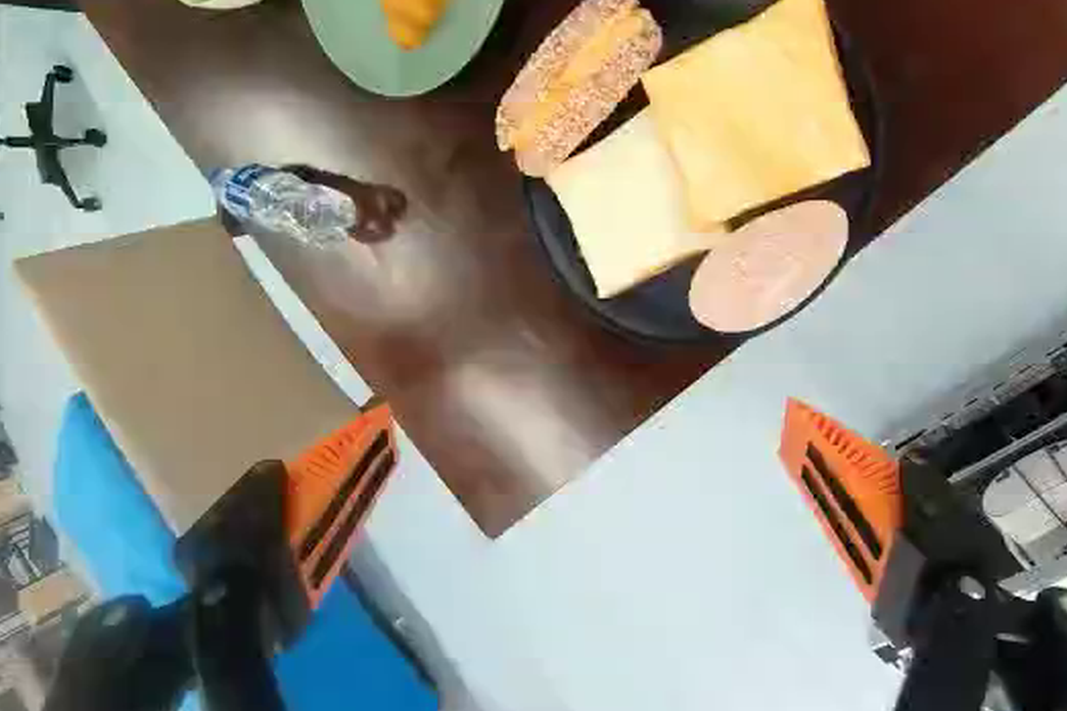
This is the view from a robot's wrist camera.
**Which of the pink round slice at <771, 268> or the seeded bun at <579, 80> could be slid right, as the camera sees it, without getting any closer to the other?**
The pink round slice.

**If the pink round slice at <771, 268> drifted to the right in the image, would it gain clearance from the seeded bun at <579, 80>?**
Yes.

